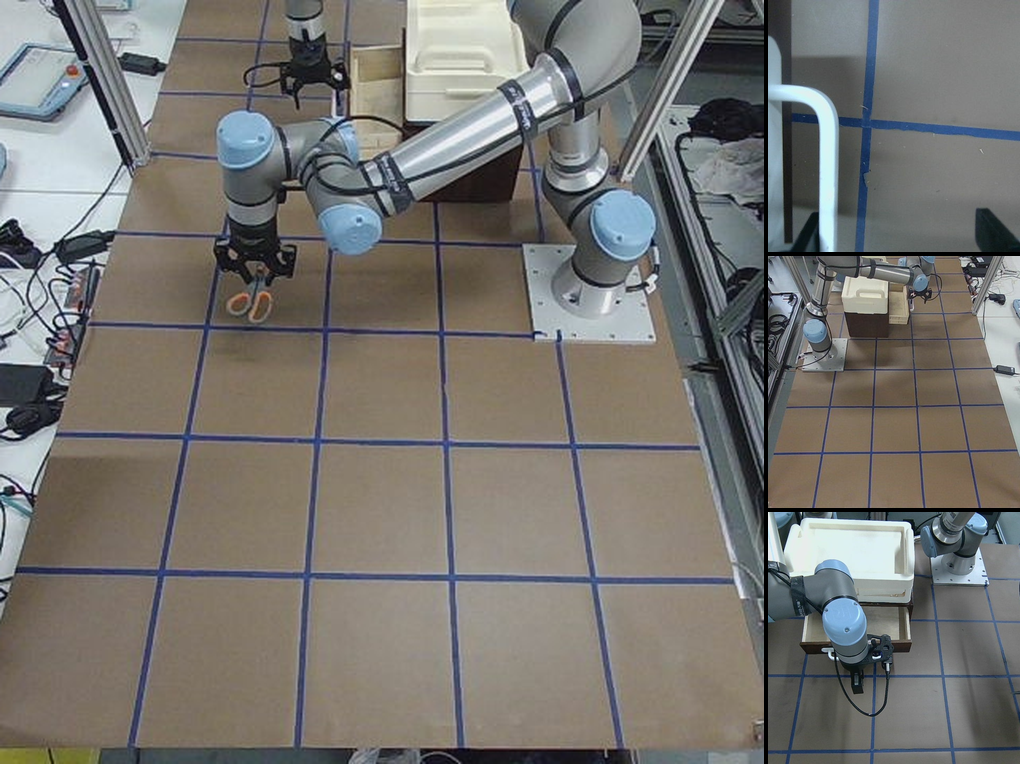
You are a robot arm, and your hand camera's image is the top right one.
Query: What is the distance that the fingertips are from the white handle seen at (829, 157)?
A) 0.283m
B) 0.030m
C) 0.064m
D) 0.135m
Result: C)
